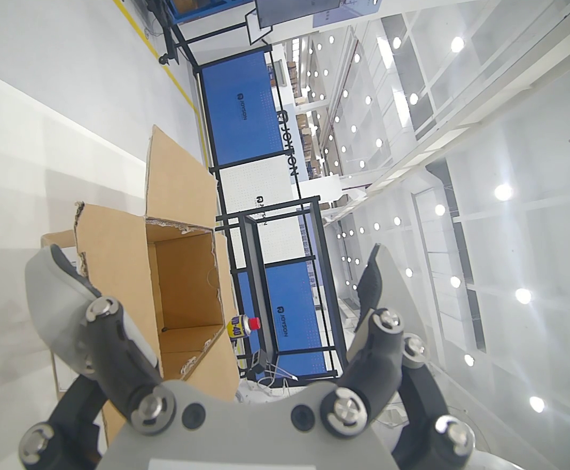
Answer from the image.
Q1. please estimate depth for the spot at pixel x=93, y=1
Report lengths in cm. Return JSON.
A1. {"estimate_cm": 140.2}

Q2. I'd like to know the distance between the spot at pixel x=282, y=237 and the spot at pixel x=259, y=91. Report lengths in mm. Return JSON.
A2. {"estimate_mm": 2015}

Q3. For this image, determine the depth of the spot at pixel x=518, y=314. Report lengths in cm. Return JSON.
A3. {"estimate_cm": 390.0}

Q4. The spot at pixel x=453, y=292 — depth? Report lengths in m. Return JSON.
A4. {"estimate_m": 4.778}

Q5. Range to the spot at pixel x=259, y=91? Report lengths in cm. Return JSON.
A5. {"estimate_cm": 344.6}

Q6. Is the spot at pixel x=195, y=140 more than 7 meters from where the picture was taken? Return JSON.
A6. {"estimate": false}

